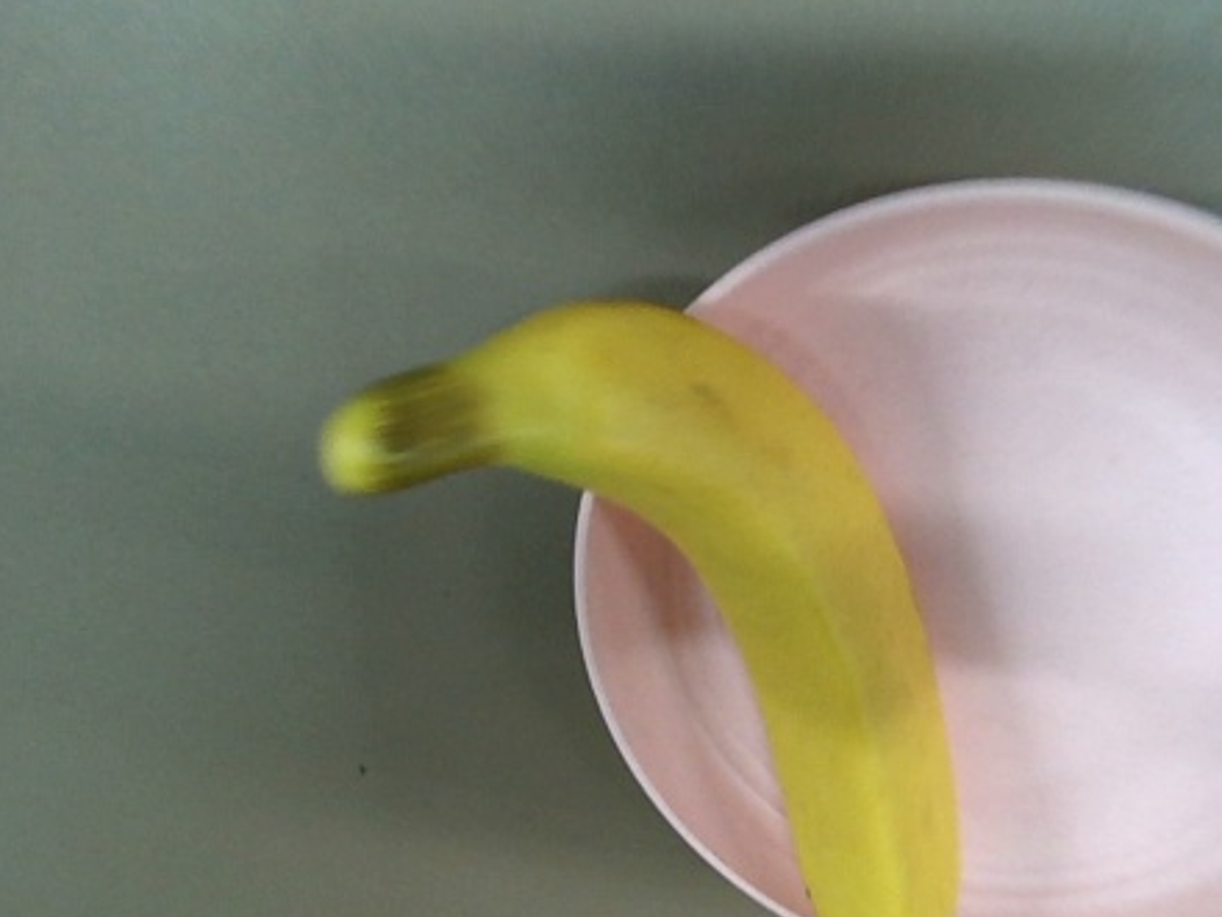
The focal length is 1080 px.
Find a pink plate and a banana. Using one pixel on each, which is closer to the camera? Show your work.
Pink plate: pixel (1190, 509), depth ≈ 24.2 cm
Banana: pixel (629, 404), depth ≈ 20.3 cm
Compare the depths: 20.3 < 24.2
Answer: banana
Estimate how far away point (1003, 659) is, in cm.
26.8
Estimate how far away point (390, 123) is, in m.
0.257
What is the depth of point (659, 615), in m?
0.276
